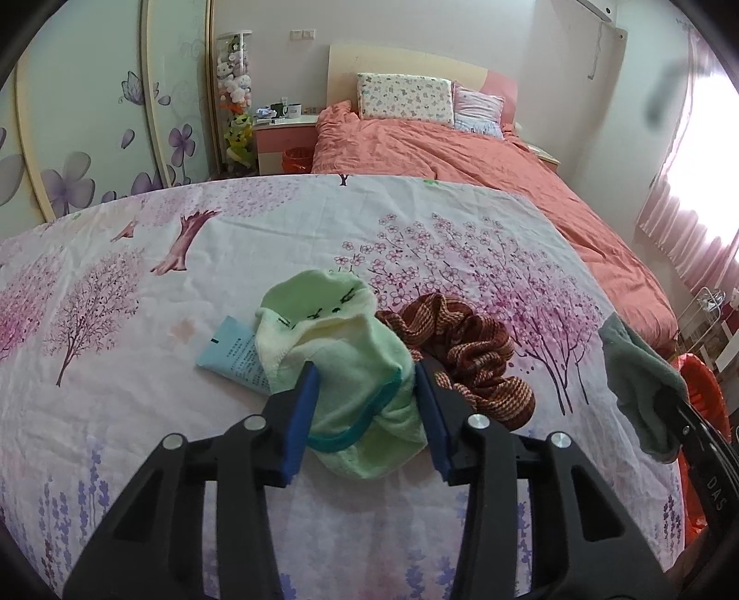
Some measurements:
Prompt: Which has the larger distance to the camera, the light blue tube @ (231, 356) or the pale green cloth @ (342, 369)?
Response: light blue tube

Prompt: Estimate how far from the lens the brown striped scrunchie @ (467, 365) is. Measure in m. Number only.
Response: 0.132

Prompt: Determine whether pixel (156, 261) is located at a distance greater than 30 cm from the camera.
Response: No.

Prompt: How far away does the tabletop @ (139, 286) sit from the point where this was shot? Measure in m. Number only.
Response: 0.178

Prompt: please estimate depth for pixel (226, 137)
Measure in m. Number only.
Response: 1.621

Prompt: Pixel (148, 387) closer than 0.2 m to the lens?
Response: Yes.

